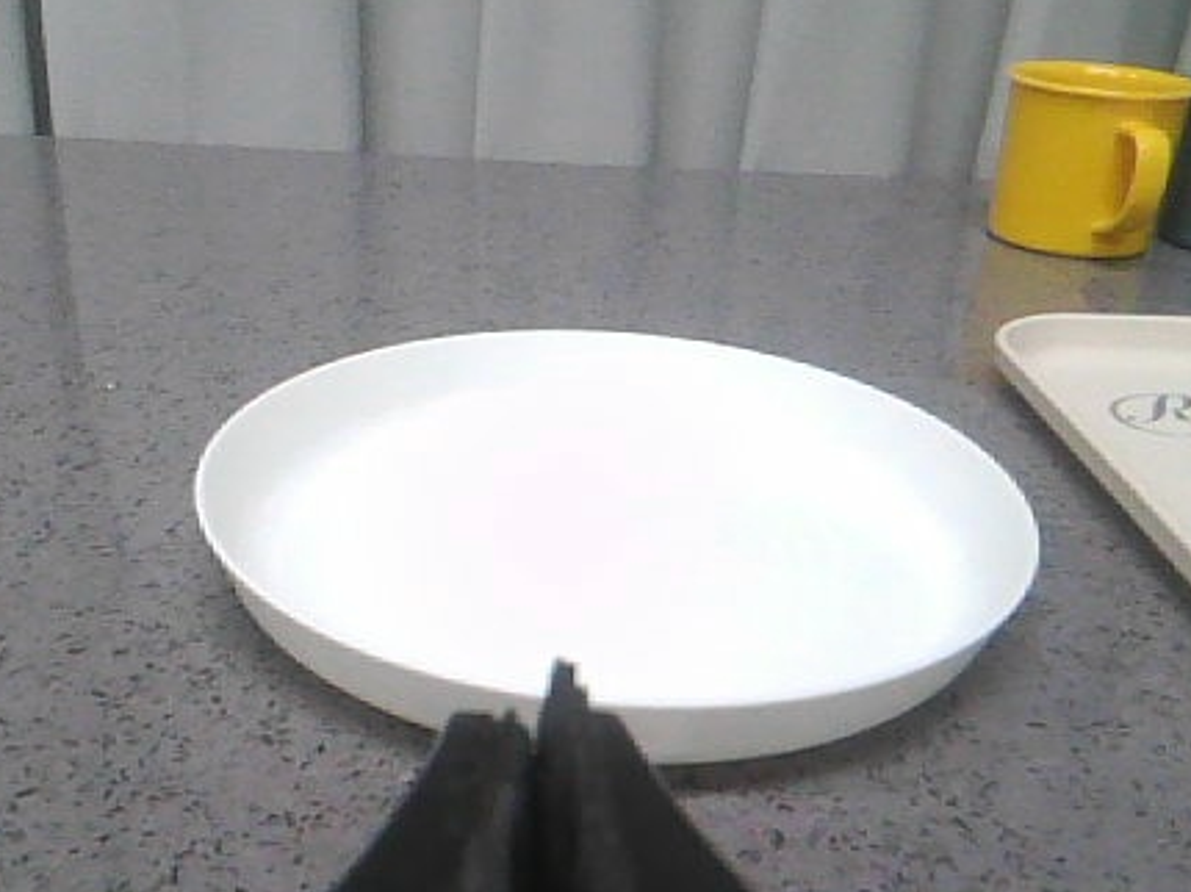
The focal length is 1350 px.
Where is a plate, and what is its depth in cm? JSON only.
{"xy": [619, 516], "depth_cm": 32.9}
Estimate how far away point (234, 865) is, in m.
0.217
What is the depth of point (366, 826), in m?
0.226
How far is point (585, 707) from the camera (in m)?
0.117
